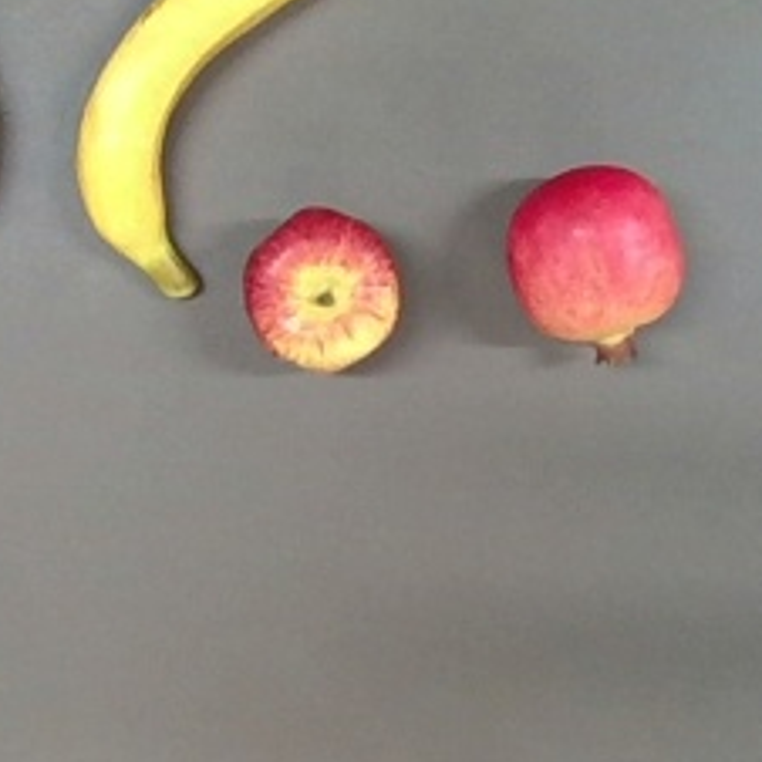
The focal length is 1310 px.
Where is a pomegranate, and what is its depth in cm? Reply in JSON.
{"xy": [591, 241], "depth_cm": 55.2}
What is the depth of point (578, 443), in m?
0.637
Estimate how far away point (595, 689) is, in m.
0.657
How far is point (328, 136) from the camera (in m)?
0.619
